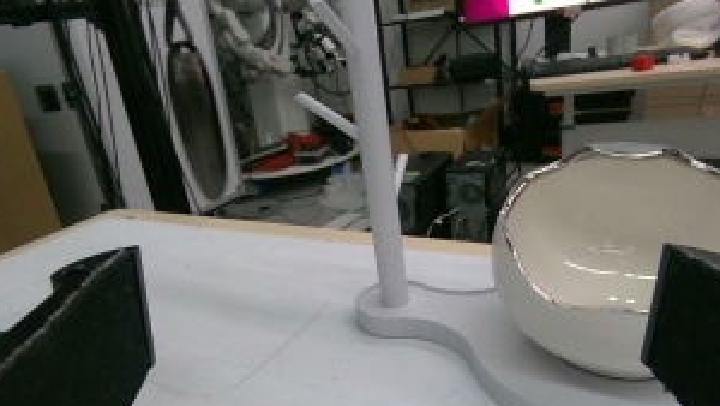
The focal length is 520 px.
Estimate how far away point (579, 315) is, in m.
0.239
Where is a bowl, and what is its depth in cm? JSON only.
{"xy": [627, 198], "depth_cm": 29.5}
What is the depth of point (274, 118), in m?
3.124
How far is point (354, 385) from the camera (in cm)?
32.0
